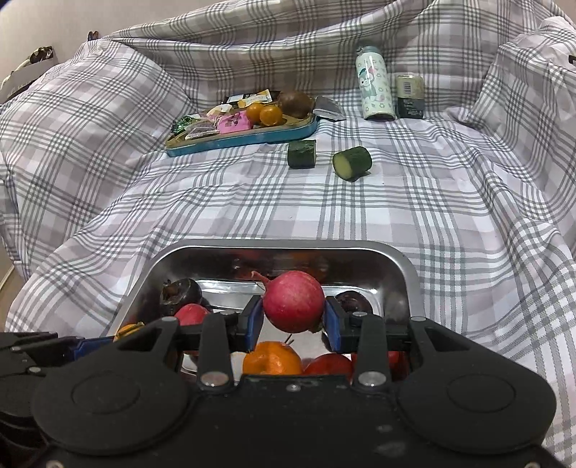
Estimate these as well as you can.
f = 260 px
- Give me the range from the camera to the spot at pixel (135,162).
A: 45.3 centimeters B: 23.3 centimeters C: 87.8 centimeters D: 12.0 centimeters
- A
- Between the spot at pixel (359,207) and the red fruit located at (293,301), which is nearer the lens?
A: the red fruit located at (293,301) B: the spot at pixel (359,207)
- A
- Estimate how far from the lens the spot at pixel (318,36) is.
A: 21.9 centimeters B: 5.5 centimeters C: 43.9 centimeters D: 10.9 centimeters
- C
